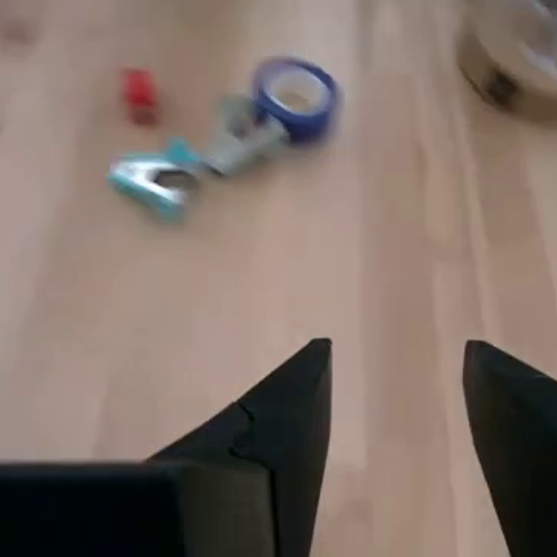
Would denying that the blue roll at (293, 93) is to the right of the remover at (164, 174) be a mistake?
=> yes
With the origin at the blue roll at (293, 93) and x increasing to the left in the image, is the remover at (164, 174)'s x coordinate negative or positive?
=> positive
